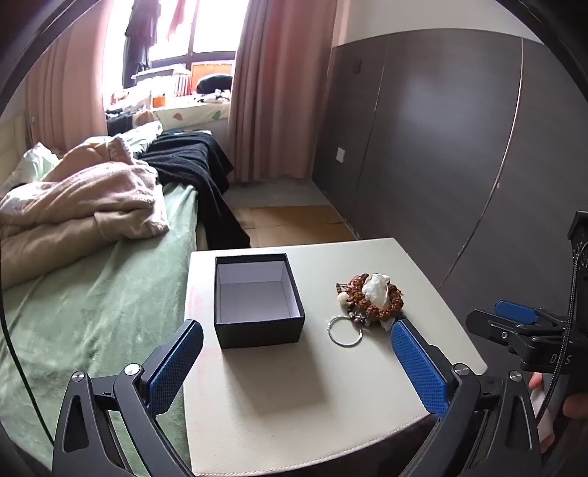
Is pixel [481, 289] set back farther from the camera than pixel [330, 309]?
Yes.

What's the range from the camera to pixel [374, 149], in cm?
100.5

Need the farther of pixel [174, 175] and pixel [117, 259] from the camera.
pixel [174, 175]

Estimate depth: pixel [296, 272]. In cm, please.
38.3

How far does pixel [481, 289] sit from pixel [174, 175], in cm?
102.5

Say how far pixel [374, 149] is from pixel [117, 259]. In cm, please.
113.4

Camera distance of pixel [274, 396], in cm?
22.0

